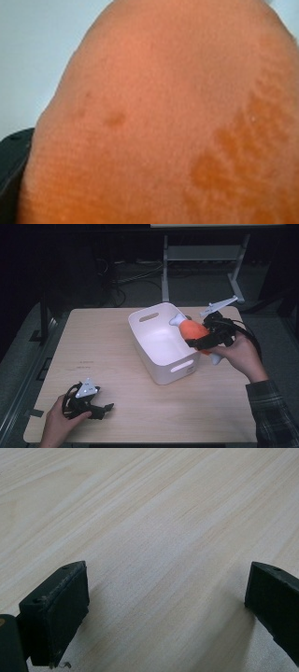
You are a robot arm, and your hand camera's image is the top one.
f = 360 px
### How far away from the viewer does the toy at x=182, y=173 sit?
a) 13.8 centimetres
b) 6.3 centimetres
b

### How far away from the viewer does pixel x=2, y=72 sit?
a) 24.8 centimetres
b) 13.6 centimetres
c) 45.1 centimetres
a

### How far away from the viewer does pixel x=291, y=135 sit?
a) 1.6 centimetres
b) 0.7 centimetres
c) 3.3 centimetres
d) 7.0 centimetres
d

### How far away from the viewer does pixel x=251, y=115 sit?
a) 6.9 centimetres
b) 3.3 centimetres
a

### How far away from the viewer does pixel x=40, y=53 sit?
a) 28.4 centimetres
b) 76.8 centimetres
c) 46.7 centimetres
a

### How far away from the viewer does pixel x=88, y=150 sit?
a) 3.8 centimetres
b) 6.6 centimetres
b

